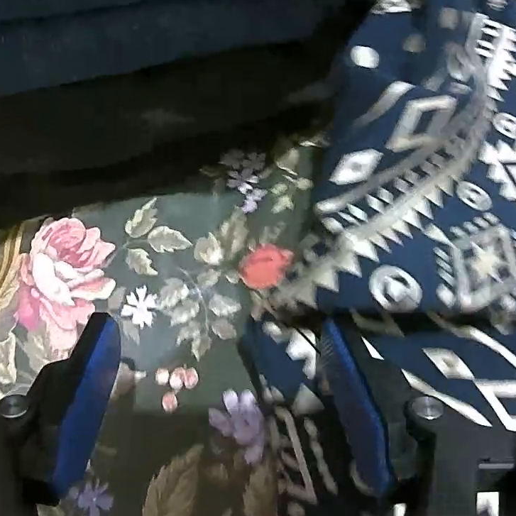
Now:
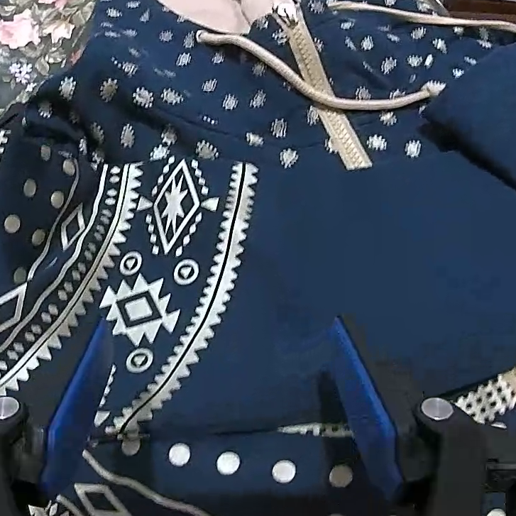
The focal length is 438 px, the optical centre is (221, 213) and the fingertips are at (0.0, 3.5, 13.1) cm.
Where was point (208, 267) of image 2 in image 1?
out of view
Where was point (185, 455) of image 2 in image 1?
out of view
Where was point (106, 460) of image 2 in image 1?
out of view
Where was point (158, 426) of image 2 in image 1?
out of view
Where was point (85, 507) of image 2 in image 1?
[497, 416]
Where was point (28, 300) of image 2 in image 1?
[451, 118]
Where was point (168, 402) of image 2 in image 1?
out of view
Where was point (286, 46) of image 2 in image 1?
out of view
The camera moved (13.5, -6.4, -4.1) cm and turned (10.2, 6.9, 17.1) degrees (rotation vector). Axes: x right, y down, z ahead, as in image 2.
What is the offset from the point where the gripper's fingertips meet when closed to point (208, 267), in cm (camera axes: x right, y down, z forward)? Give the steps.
Match in image 1: out of view, so can't triangulate
Estimated depth ~ 20.3 cm
Right of the camera = (x - centre x) * depth / focal length = (208 - 221) * 20.3 / 438 = -0.6 cm
Down from the camera = (y - centre y) * depth / focal length = (267 - 213) * 20.3 / 438 = 2.5 cm
Offset = (right, down, depth) - fingertips = (-0.6, 2.5, 20.3) - (0.0, 3.5, 13.1) = (-0.6, -1.0, 7.2) cm
Between the fingers? no
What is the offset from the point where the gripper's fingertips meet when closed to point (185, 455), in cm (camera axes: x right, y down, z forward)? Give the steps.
Match in image 1: out of view, so can't triangulate
Estimated depth ~ 14.3 cm
Right of the camera ~ -1.3 cm
Down from the camera ~ 8.9 cm
Offset = (right, down, depth) - fingertips = (-1.3, 8.9, 14.3) - (0.0, 3.5, 13.1) = (-1.3, 5.4, 1.2) cm
Between the fingers? no
